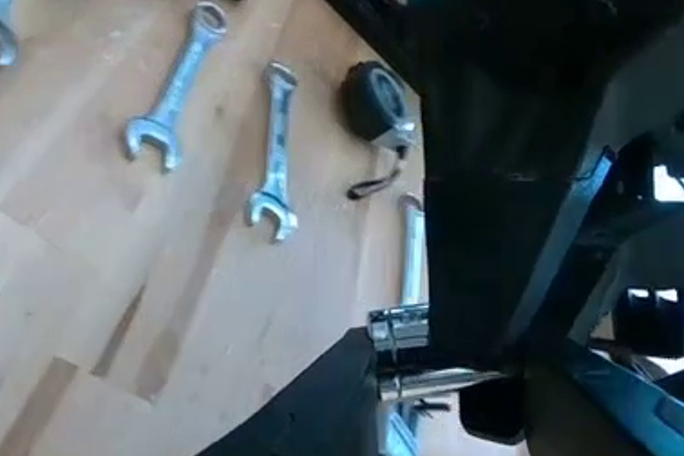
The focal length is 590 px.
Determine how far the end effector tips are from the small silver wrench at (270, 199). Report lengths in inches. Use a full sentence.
Distance from the claw tips to the small silver wrench at (270, 199) is estimated at 9.5 inches.

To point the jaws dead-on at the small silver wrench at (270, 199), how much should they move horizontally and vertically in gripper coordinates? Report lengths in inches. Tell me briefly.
Move 3.2 inches left and 1.3 inches down.

